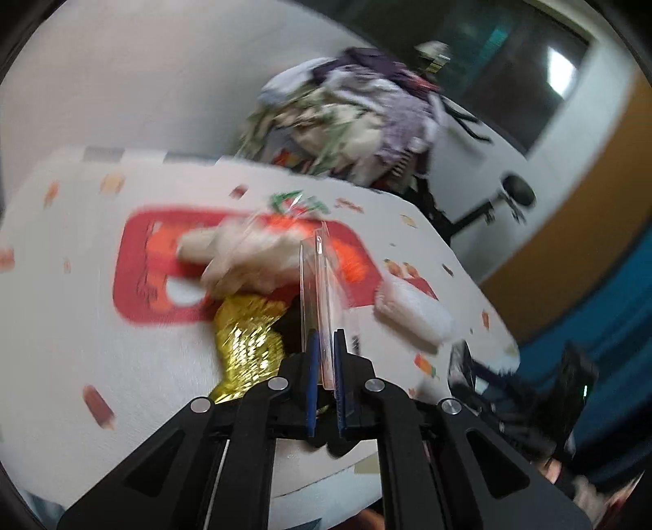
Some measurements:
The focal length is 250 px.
distance camera the spot at (338, 126)
Answer in millimeters. Roughly is fine. Number only.

717

What's the distance to the spot at (286, 409) from the camera position in millimeters? Roughly is fine. Number only.

71

From the spot at (223, 343), how far is the spot at (178, 200) in millimeters? Roughly is fine. Number only.

244

what depth is the spot at (178, 200) at
Answer in millimeters. Roughly is fine. Number only.

316

